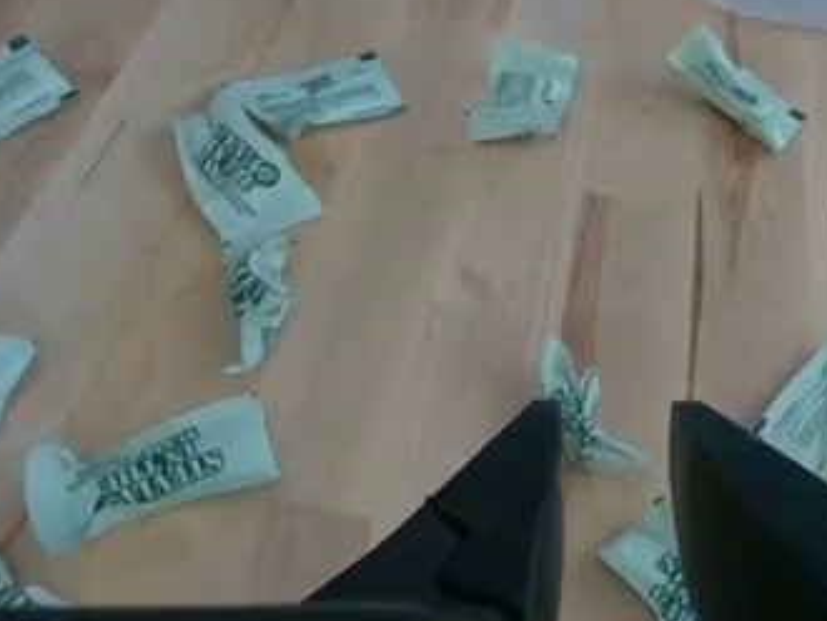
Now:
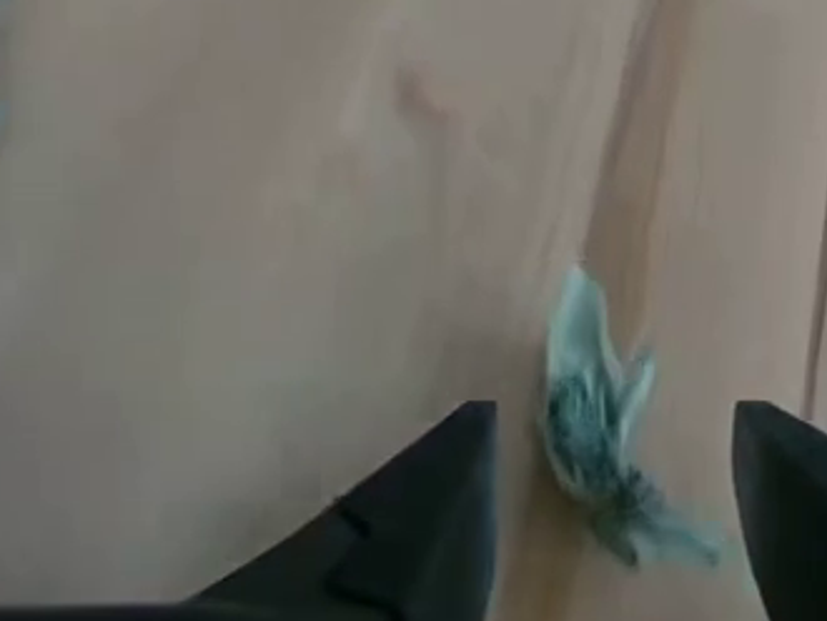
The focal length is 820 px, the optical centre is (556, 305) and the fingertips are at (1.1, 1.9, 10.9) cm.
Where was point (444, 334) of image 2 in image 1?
[493, 376]
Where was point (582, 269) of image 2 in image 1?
[558, 341]
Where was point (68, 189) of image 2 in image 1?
[322, 331]
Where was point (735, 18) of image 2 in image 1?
[631, 215]
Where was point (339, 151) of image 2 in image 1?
[437, 305]
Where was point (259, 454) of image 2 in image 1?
[414, 431]
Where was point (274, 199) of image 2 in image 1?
[410, 327]
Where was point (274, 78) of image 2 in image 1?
[404, 276]
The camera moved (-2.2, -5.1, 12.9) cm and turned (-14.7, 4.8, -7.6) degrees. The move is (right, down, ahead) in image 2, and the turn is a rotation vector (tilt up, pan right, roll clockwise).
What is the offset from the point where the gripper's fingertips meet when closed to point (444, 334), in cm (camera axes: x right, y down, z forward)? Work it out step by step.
Match in image 1: (493, 376)
Lens distortion: small
Corrected for the turn = (493, 376) rotated by (14.7, -4.8, 7.6) degrees = (427, 150)
Disparity in y = 150 − 334 = -184 px
Pixels from centre = 150 − 305 = -155 px
Depth = (focal length × move down − pixels from centre × move ahead) / disparity = (820 × (-5.1) − (-155) × 12.9) / (-184) = (-4182 − (-1999.5)) / (-184) = -2182.5 / (-184) = 11.9 cm
Right of the camera = (x − centre x) × depth / focal length = (444 − 556) × 11.9 / 820 = -1.6 cm
Down from the camera = (y − centre y) × depth / focal length = (334 − 305) × 11.9 / 820 = 0.4 cm
From the fingertips = (right, down, depth) − fingertips = (-1.6, 0.4, 11.9) − (1.1, 1.9, 10.9) = (-2.7, -1.5, 1.0) cm
Between the fingers? maybe
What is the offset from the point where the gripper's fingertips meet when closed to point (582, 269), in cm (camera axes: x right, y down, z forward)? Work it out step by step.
Match in image 1: (558, 341)
Lens distortion: small
Corrected for the turn = (558, 341) rotated by (14.7, -4.8, 7.6) degrees = (498, 123)
Disparity in y = 123 − 269 = -146 px
Pixels from centre = 123 − 305 = -182 px
Depth = (focal length × move down − pixels from centre × move ahead) / disparity = (820 × (-5.1) − (-182) × 12.9) / (-146) = (-4182 − (-2347.8)) / (-146) = -1834.2 / (-146) = 12.6 cm
Right of the camera = (x − centre x) × depth / focal length = (582 − 556) × 12.6 / 820 = 0.4 cm
Down from the camera = (y − centre y) × depth / focal length = (269 − 305) × 12.6 / 820 = -0.6 cm
From the fingertips = (right, down, depth) − fingertips = (0.4, -0.6, 12.6) − (1.1, 1.9, 10.9) = (-0.7, -2.5, 1.7) cm
Between the fingers? no
